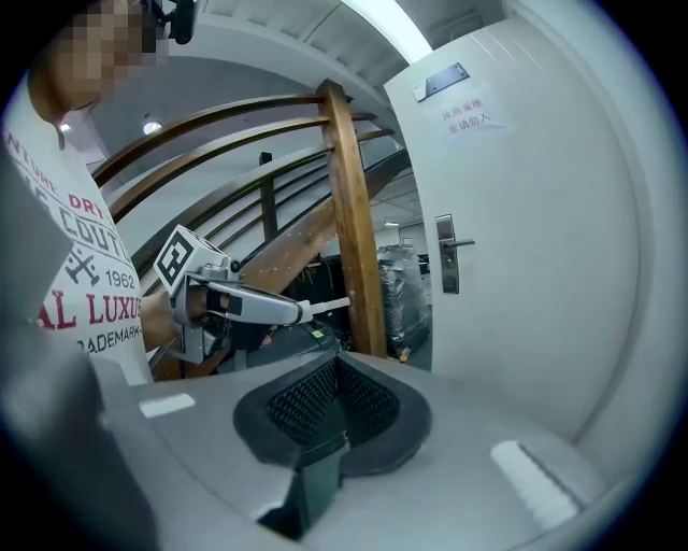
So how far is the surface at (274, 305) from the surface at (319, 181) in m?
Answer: 2.817
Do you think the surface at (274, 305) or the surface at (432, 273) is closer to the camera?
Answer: surface at (274, 305)
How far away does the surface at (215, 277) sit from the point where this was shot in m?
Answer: 0.170
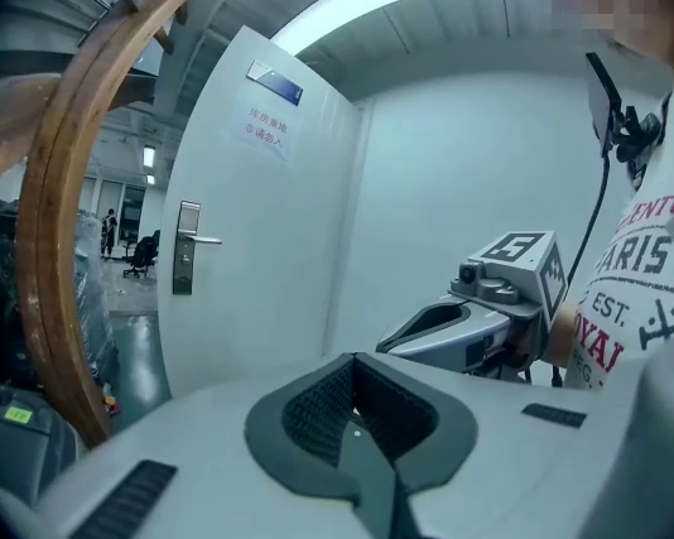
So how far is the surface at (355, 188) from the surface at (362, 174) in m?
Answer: 0.097
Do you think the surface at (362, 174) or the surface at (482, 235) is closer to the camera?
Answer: surface at (482, 235)
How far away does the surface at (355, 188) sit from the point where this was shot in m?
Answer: 1.107
